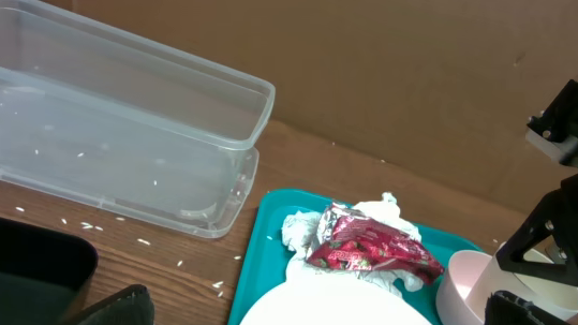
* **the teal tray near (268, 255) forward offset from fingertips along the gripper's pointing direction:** 19.6 centimetres
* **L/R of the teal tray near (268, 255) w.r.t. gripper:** Left
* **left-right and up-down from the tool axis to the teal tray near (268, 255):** 5.0 centimetres to the left, 13.7 centimetres down
